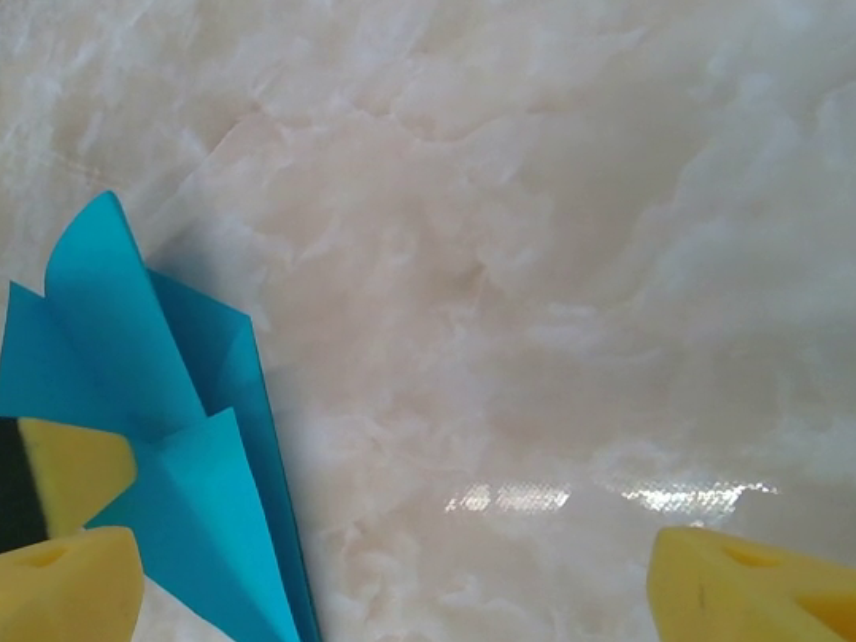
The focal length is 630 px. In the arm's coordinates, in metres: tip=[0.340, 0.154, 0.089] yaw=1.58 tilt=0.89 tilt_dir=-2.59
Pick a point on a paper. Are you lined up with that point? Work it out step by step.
Paper: at (186, 490)
Where the gripper would land if it went straight down: (566, 531)
Gap right in the image ≈ -0.119 m
Gap up in the image ≈ 0.011 m
Image right, in the arm's axes = (cos(yaw), sin(yaw)) = (cos(1.58), sin(1.58)) = (-0.009, 1.000)
Image up, in the arm's axes = (-sin(yaw), cos(yaw)) = (-1.000, -0.009)
Move = gap right * image right + gap up * image up = -0.119 * (-0.009, 1.000) + 0.011 * (-1.000, -0.009) = (-0.010, -0.119) m
Target = tip + move = (0.340, 0.154) + (-0.010, -0.119) = (0.330, 0.035) m
Length of the move = sqrt((-0.010)^2 + (-0.119)^2) = 0.119 m
Lined up (within 0.02 m)? 0.119 >= 0.02, so no
